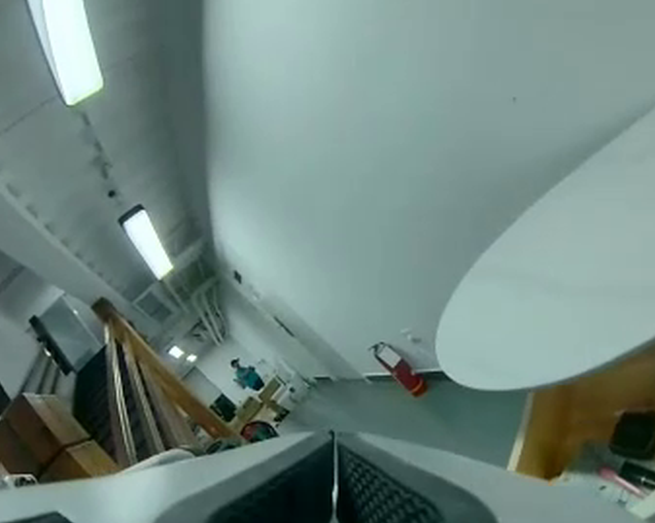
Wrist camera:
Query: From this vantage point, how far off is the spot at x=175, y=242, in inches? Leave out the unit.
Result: 133.8
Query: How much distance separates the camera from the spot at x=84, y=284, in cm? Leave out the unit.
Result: 215.3
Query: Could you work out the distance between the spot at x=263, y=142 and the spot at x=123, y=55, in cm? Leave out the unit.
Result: 102.4
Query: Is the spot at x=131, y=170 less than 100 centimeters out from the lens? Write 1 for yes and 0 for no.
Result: 0
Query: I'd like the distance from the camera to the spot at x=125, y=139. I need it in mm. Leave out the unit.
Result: 1821
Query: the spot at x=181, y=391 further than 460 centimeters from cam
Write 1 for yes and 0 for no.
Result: 0
